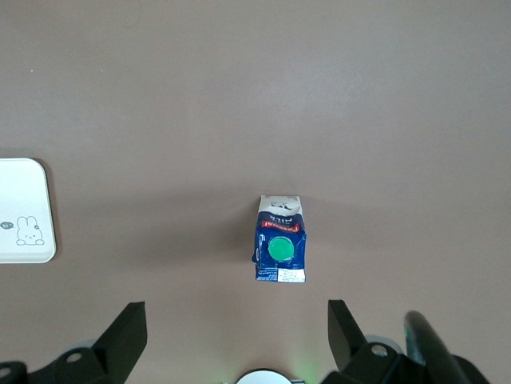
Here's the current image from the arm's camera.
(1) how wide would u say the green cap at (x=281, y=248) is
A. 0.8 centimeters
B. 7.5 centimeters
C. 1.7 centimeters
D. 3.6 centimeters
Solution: D
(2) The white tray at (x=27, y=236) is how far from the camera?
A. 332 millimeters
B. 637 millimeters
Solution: B
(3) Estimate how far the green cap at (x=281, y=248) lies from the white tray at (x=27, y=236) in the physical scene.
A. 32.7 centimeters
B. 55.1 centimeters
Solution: B
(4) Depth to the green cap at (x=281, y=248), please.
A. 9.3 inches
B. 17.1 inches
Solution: B
